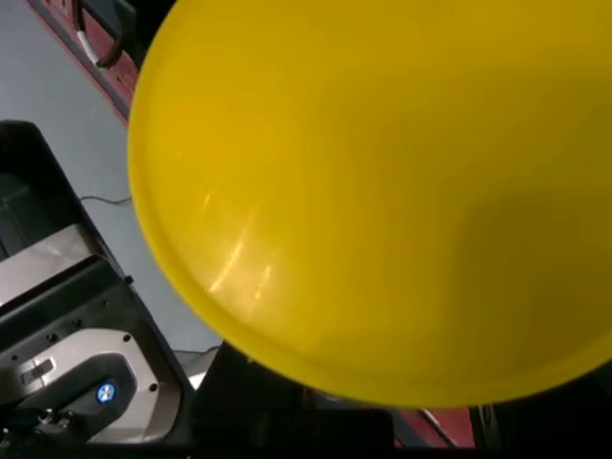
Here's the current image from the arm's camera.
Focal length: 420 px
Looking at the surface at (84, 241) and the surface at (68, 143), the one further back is the surface at (68, 143).
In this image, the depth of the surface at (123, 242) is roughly 146 centimetres.
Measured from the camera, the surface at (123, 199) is 147 centimetres away.
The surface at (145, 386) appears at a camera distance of 41 centimetres.
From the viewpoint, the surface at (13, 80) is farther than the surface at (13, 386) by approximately 121 centimetres.
